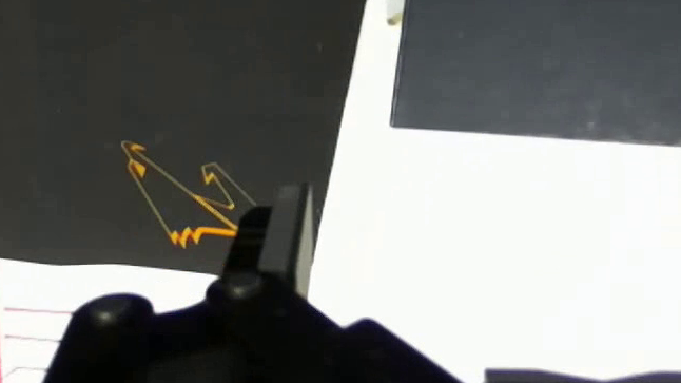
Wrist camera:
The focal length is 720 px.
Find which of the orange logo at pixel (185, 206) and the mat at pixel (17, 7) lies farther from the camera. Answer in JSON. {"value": "orange logo"}
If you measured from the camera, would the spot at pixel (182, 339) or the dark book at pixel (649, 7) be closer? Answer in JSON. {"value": "spot at pixel (182, 339)"}
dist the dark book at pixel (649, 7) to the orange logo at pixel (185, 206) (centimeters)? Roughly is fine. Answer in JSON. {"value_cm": 20}
